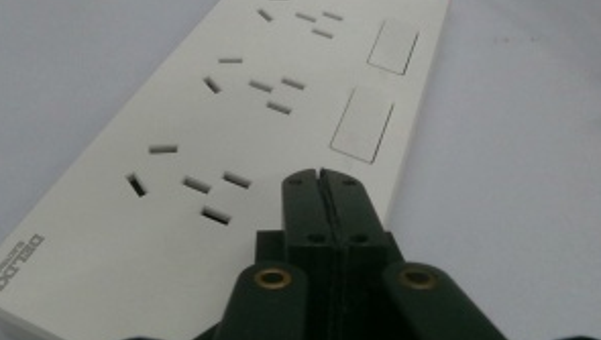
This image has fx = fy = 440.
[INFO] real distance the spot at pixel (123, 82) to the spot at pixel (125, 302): 10 cm
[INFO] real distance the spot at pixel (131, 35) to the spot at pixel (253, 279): 16 cm
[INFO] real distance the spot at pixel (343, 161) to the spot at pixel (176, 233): 5 cm
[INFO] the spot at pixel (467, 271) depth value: 14 cm
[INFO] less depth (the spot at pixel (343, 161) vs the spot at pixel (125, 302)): the spot at pixel (125, 302)
